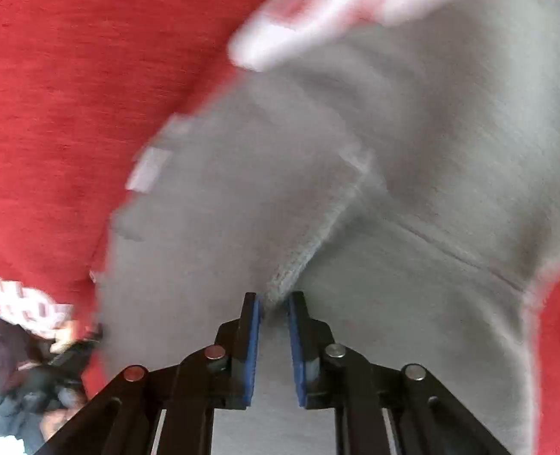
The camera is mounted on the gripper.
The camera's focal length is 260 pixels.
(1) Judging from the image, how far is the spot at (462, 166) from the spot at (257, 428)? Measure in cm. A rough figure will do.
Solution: 20 cm.
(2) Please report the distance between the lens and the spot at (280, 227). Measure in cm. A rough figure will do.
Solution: 15 cm.
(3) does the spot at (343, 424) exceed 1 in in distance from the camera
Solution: Yes.
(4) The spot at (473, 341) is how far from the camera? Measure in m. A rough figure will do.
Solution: 0.08 m.
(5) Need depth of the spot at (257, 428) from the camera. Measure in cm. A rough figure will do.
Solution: 15 cm.
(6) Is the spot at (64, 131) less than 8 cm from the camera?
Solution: No.
